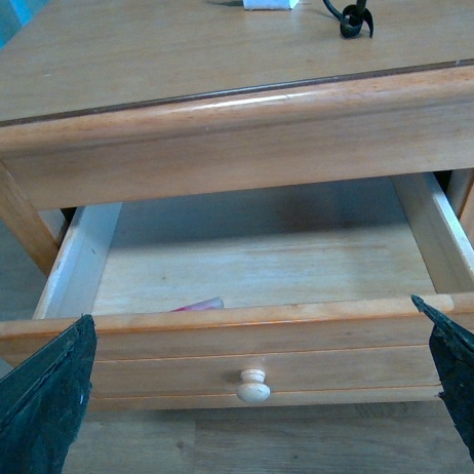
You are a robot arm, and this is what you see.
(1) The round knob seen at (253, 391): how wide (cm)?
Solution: Approximately 2.0 centimeters.
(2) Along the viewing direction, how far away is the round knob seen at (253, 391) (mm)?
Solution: 294 millimeters.
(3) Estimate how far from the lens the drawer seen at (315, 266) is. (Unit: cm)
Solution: The depth is 41.9 centimeters.
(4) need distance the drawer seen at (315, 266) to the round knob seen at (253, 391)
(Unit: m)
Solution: About 0.166 meters apart.
